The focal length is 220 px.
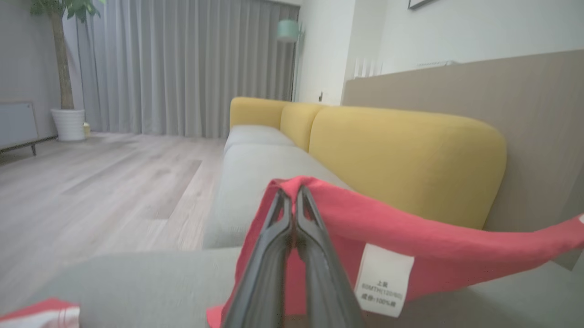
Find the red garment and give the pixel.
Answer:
(410, 237)

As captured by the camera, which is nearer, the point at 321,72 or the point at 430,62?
the point at 430,62

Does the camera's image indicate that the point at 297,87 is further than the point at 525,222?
Yes

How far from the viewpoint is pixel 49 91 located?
2.369 m

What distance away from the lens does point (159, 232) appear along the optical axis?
3.562 feet

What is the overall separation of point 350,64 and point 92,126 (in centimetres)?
372.2

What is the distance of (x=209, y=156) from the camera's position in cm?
252.9

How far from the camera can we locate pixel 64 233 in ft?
3.211

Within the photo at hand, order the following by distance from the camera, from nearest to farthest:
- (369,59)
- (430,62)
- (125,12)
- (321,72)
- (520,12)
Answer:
(520,12)
(430,62)
(369,59)
(321,72)
(125,12)

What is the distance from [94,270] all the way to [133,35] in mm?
3855

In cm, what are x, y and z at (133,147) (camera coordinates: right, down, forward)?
(-184.3, -31.2, 255.8)

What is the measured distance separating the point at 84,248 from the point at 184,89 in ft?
9.878

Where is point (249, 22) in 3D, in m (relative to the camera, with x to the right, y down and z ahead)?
(-0.627, -2.265, 3.269)

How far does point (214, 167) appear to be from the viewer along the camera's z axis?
2.152 m

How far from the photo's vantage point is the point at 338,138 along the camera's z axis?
3.973 feet

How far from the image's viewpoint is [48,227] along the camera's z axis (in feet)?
3.305

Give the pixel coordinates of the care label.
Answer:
(383, 280)

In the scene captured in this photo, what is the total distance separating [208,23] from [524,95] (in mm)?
3704

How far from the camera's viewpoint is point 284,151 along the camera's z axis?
55.87 inches
